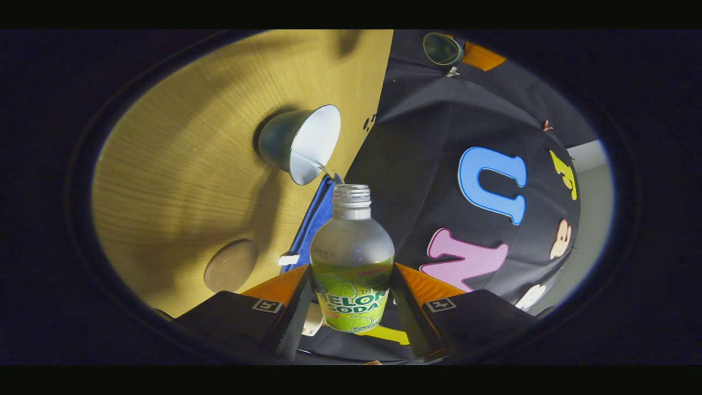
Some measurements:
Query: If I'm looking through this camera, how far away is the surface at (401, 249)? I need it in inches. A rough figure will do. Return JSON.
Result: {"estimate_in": 18}
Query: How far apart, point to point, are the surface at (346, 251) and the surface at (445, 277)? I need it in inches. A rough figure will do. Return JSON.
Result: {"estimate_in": 19}
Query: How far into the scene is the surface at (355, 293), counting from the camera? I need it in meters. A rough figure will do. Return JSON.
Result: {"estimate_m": 0.11}
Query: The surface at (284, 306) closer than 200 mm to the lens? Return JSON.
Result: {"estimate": true}
